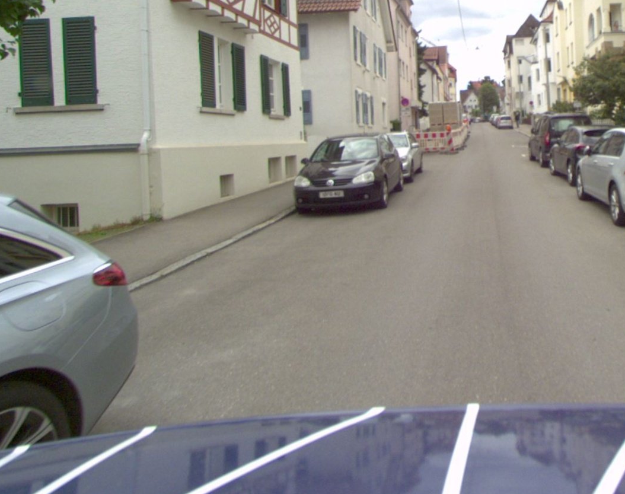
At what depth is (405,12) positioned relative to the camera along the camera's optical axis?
37914 mm

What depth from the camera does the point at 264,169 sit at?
14840mm

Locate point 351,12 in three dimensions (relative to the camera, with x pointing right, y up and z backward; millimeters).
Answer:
(1508, 10003, -22648)

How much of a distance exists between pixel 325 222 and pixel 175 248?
8.71 feet

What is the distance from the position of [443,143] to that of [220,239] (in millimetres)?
23125

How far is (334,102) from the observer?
24328 mm

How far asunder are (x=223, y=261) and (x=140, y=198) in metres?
3.00

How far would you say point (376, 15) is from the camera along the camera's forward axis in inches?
1135

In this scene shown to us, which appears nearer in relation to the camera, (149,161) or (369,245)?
(369,245)

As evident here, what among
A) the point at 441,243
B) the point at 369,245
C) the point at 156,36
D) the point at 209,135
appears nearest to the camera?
the point at 441,243

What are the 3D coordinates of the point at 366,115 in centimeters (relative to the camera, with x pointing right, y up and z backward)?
(253, 625, -2629)

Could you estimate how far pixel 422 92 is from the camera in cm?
5380

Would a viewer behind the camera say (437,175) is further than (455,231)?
Yes

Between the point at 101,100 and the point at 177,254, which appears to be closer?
the point at 177,254

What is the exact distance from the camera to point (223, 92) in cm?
1325

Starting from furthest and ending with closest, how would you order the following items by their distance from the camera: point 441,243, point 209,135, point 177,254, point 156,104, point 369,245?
point 209,135
point 156,104
point 177,254
point 369,245
point 441,243

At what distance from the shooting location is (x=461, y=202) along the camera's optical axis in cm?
1100

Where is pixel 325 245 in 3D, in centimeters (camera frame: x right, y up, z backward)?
(24, 1, -858)

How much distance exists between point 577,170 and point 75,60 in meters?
9.37

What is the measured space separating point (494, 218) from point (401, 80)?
30.4 m

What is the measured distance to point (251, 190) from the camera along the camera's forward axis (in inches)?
558

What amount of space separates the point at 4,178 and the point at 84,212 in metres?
1.59

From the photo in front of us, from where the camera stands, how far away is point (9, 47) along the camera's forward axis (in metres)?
6.47
